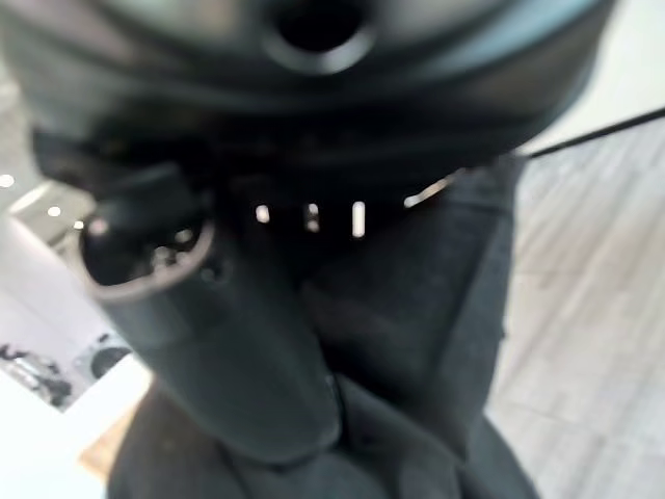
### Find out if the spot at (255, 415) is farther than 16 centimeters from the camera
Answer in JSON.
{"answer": false}

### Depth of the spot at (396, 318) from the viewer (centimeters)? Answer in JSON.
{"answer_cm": 8.1}

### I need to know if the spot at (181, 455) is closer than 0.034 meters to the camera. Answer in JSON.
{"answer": false}

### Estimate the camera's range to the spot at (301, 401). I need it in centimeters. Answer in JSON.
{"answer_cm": 7.5}

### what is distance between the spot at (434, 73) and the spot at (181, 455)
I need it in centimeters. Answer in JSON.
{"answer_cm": 10.4}

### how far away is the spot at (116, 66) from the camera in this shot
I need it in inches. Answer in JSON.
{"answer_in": 1.9}

